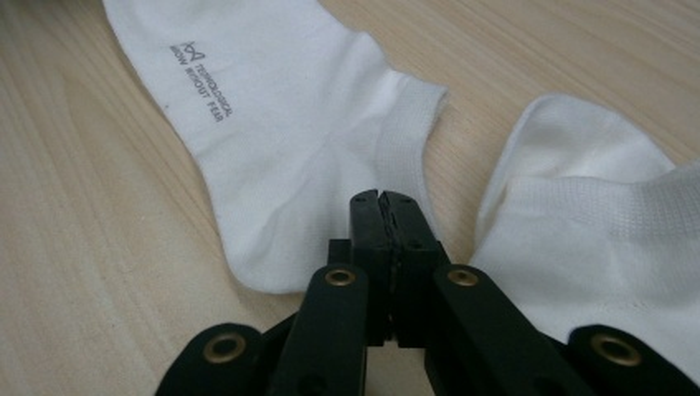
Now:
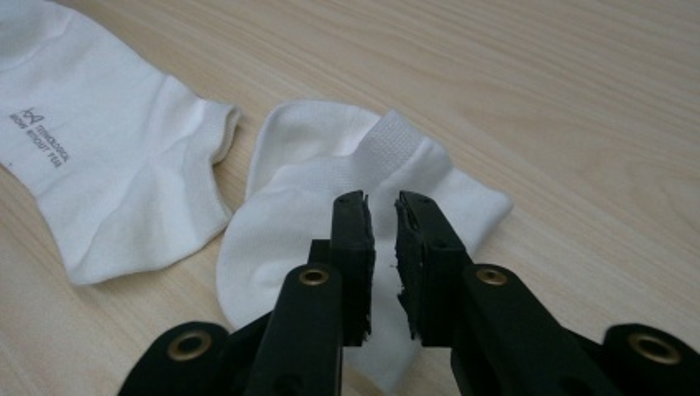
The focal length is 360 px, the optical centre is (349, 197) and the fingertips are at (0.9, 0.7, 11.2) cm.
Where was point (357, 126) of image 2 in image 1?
[611, 139]
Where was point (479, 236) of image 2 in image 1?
out of view
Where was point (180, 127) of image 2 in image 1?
[368, 102]
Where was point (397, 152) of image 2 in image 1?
out of view
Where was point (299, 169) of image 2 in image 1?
[558, 188]
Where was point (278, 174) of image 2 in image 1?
[519, 186]
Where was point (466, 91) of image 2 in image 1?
out of view
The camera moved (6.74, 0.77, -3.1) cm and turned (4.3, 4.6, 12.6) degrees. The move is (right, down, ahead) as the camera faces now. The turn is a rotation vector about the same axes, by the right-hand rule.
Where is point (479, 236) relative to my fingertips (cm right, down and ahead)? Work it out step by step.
In image 1: out of view, so can't triangulate
Depth ≈ 11.5 cm
Right of the camera = (x − centre x) × depth / focal length = (479 − 349) × 11.5 / 360 = 4.2 cm
Down from the camera = (y − centre y) × depth / focal length = (236 − 197) × 11.5 / 360 = 1.2 cm
From the fingertips = (right, down, depth) − fingertips = (4.2, 1.2, 11.5) − (0.9, 0.7, 11.2) = (3.3, 0.5, 0.3) cm
Between the fingers? maybe
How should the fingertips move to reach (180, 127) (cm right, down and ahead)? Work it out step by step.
In image 1: (368, 102)
Lens distortion: small
With the camera's turn undone = (368, 102) rotated by (-4.3, -4.6, -12.6) degrees = (321, 131)
Disparity in x = 321 − 180 = 141 px
Pixels from centre = 321 − 349 = -28 px
Depth = (focal length × move right − pixels from centre × move ahead) / disparity = (360 × 6.74 − (-28) × (-3.1)) / 141 = (2426.4 − 86.8) / 141 = 2339.6 / 141 = 16.6 cm
Right of the camera = (x − centre x) × depth / focal length = (180 − 349) × 16.6 / 360 = -7.8 cm
Down from the camera = (y − centre y) × depth / focal length = (127 − 197) × 16.6 / 360 = -3.2 cm
From the fingertips = (right, down, depth) − fingertips = (-7.8, -3.2, 16.6) − (0.9, 0.7, 11.2) = (-8.7, -3.9, 5.4) cm
Between the fingers? no
